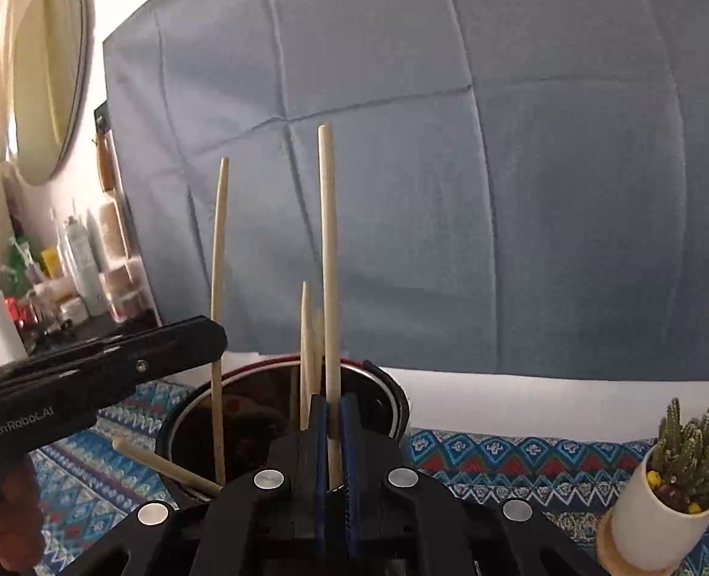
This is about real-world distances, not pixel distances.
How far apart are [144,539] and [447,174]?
0.360 meters

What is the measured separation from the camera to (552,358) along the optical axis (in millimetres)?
362

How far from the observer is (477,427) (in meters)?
0.360

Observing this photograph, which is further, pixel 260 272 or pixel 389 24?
pixel 260 272

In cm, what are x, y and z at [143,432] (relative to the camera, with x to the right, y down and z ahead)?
(-26.0, 17.7, 38.4)

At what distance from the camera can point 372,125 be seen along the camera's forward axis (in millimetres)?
357

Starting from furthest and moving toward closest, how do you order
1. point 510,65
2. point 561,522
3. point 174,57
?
point 174,57, point 510,65, point 561,522

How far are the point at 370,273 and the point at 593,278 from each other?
0.242m

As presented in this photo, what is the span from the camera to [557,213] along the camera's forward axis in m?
0.311

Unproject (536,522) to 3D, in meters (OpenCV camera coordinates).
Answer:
(0.039, 0.047, 0.059)

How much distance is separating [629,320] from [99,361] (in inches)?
16.76

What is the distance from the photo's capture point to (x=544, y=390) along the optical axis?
372 mm

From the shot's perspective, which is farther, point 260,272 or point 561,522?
point 260,272

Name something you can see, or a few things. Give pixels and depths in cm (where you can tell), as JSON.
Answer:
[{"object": "loose chopstick", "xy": [162, 465]}, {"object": "patterned blue cloth", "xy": [539, 456], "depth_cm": 28.0}, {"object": "potted cactus", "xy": [678, 486]}]

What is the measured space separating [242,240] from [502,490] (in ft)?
1.379

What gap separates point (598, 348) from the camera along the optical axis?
1.096 ft

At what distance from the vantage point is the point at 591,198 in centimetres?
29.1

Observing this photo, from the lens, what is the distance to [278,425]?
0.620 ft
